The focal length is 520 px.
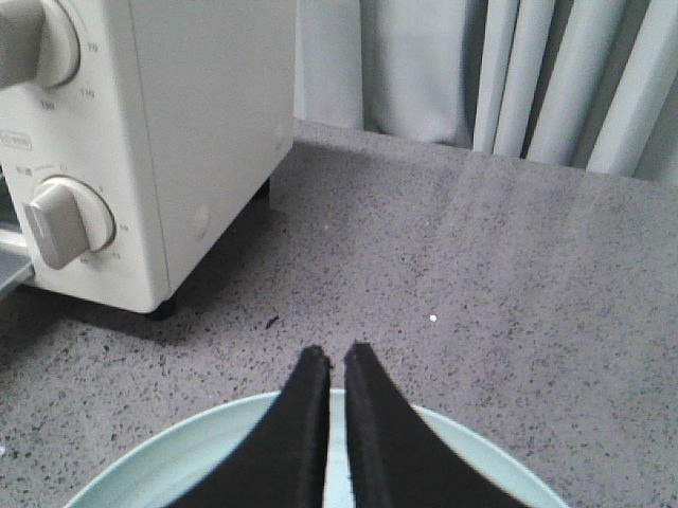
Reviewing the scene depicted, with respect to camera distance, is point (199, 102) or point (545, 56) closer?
point (199, 102)

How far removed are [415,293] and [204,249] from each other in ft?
0.424

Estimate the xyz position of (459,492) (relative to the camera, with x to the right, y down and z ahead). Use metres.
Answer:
(0.014, 0.030, 0.062)

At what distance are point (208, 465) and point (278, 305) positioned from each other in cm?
10.9

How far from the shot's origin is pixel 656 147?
1.686 ft

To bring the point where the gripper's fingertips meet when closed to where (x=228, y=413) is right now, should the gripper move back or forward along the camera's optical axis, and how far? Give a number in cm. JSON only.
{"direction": "forward", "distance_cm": 9.2}

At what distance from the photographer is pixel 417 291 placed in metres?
0.322

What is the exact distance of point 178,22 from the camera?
21.0cm

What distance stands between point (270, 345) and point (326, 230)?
0.120m

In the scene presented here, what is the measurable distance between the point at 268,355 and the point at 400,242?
0.138m

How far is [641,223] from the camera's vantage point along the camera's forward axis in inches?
16.40

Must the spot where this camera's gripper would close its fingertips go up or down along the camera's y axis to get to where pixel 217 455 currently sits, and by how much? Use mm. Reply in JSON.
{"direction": "down", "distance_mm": 53}

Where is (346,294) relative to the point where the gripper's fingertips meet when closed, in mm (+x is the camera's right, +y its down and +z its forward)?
(2, 0, 197)

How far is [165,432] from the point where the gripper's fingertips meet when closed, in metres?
0.111

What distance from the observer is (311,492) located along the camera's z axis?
0.208 ft

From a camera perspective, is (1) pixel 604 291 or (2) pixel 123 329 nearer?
(2) pixel 123 329

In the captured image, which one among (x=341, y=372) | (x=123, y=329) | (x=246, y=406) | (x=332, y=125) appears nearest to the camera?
(x=341, y=372)

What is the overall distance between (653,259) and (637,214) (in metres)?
0.068

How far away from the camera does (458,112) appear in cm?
52.8

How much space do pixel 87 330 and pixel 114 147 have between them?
0.121 m

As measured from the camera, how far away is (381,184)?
0.438 meters

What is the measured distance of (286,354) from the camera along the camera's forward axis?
0.887 ft

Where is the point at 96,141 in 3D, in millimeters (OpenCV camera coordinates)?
(-93, -39, 198)

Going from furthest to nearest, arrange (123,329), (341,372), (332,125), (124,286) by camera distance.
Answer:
(332,125) > (123,329) > (124,286) > (341,372)

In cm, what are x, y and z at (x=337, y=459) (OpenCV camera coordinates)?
(-0.1, 4.5, 10.8)

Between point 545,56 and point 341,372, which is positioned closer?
point 341,372

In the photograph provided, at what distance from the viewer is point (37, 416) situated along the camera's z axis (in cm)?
22.9
